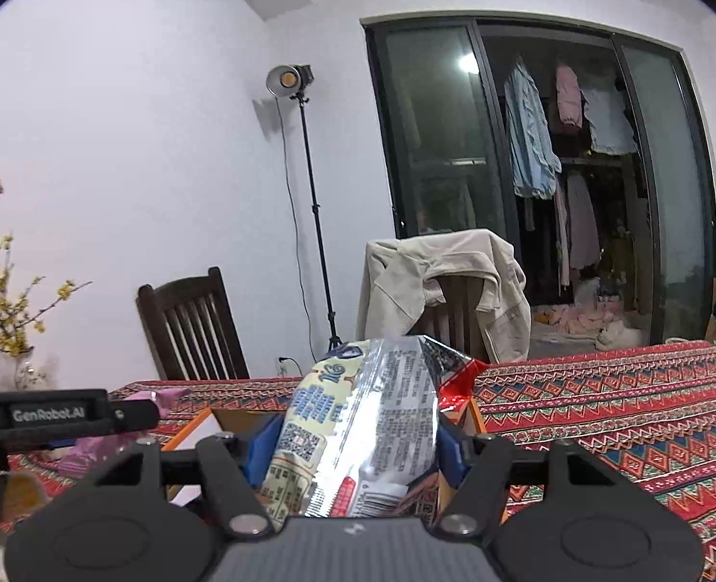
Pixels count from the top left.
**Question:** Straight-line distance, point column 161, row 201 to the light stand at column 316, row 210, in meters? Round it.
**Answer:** Approximately 0.93 m.

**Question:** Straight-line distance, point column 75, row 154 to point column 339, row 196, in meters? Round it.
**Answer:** Approximately 1.36 m.

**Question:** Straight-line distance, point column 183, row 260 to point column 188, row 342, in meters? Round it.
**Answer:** Approximately 0.27 m.

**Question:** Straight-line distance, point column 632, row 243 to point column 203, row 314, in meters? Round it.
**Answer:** Approximately 3.92 m.

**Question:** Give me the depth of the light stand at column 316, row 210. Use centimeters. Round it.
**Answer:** Roughly 181 cm from the viewpoint.

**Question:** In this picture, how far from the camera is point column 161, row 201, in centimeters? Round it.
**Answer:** Roughly 98 cm.

